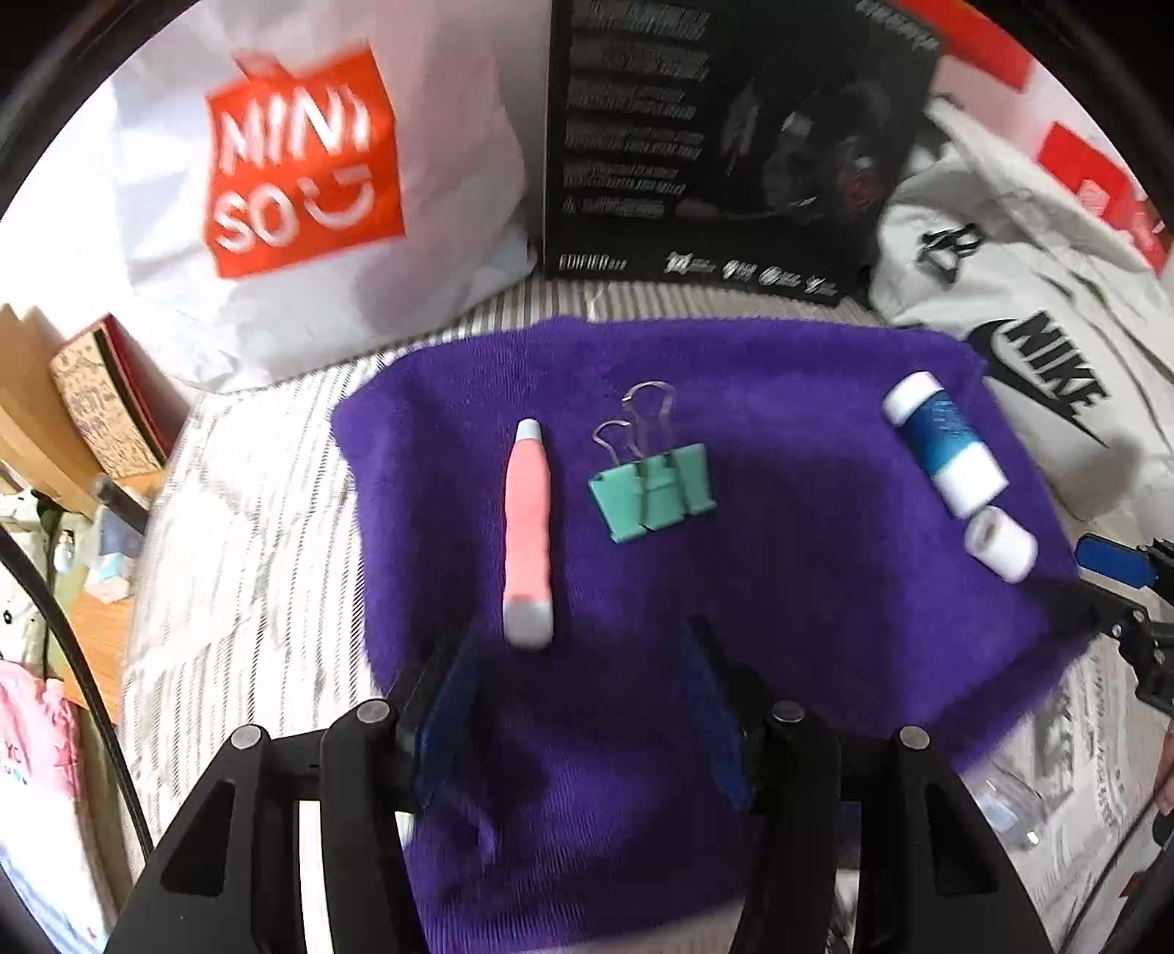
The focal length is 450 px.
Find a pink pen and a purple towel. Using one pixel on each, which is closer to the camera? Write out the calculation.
Pink pen: at (529, 528), depth: about 15.3 cm
Purple towel: at (771, 455), depth: about 18.7 cm
Compare the depths: 15.3 < 18.7
Answer: pink pen
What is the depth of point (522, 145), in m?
0.173
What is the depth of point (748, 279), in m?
0.246
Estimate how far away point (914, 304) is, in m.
0.224
